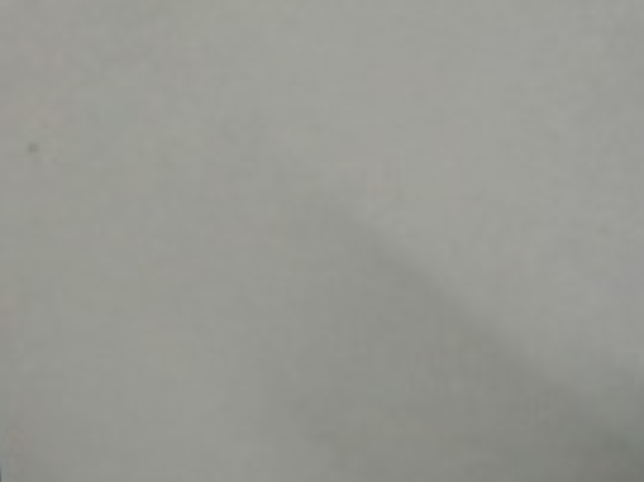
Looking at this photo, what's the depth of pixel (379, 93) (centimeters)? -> About 16.8 cm.
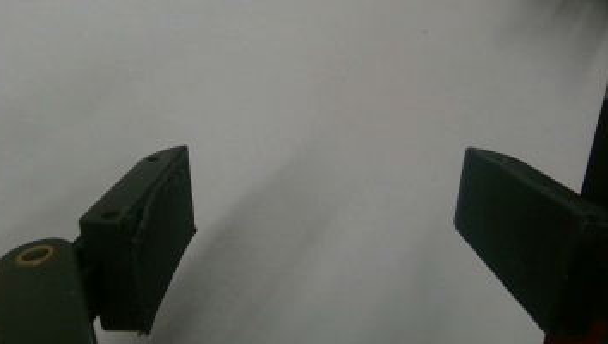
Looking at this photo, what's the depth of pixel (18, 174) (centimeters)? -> About 12.4 cm.
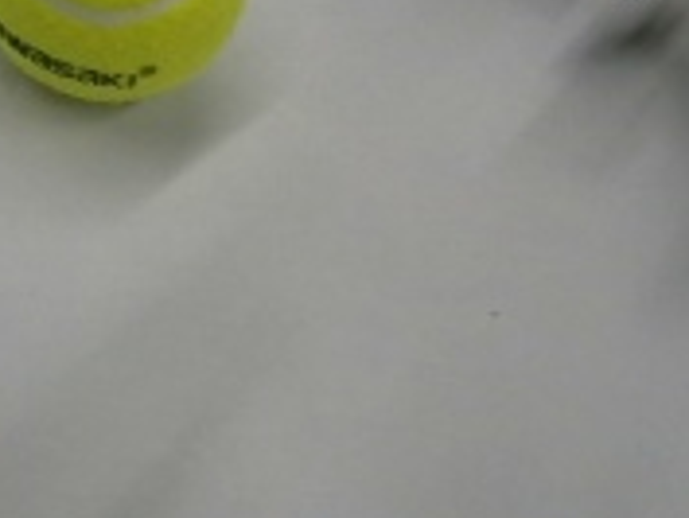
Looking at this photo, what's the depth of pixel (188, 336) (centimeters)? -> About 19.4 cm.
